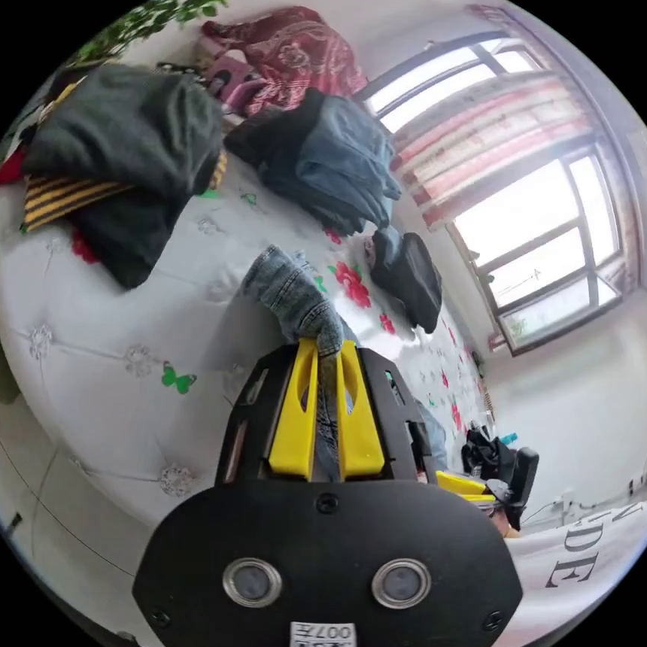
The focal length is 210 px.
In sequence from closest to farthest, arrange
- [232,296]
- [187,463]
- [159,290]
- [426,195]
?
[187,463] → [159,290] → [232,296] → [426,195]

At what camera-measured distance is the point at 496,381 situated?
1.97 m

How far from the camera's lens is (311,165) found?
41.5 cm

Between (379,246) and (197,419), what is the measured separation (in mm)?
766

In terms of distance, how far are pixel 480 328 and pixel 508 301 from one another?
24.89 inches

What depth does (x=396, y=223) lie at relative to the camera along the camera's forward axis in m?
1.67

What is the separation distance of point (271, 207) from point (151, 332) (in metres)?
0.42

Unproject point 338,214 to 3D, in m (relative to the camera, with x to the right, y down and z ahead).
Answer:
(0.046, -0.350, 0.633)

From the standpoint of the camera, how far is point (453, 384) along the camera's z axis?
996mm

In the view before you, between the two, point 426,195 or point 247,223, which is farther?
point 426,195

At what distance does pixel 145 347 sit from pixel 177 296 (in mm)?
84

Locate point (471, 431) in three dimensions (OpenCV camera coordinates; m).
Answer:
(0.780, 0.559, 0.853)

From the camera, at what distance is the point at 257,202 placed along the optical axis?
453 mm

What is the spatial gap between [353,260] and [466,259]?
175.7 cm

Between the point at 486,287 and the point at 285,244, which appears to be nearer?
the point at 285,244

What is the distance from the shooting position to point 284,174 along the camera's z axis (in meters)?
0.45

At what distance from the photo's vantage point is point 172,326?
22.4 cm

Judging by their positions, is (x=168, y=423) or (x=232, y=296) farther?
(x=232, y=296)

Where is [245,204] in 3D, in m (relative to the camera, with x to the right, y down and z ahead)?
(-0.176, -0.269, 0.420)

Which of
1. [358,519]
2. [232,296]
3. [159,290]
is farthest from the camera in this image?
[232,296]

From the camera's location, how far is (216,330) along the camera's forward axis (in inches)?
10.46

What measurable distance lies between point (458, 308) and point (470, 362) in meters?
0.62

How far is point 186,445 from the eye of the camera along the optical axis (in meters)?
0.17
